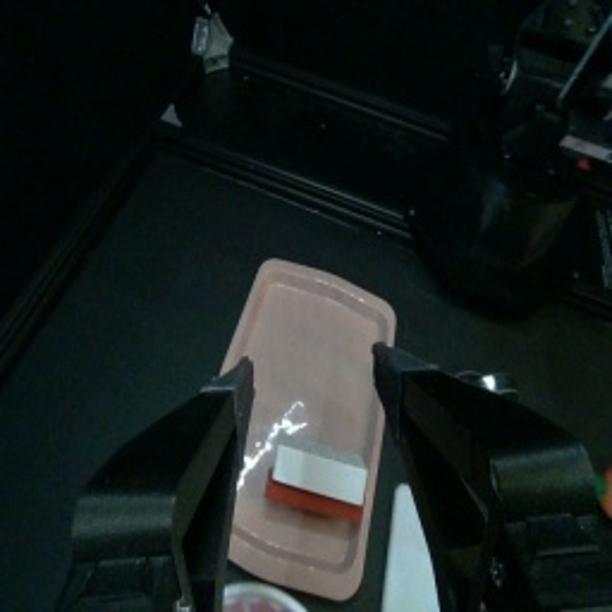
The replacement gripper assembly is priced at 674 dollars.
Calculate the distance from the point at (252, 96) to the pink tray at pixel (300, 335). A rough figure will do. 303 mm
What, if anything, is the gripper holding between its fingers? Nothing
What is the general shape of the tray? Rectangular with rounded corners
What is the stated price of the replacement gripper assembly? 674 dollars
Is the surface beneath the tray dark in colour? Yes, the surface beneath the tray is dark.
How far back from the lens is the pink tray at pixel (300, 335)? A rough figure will do. 377 mm
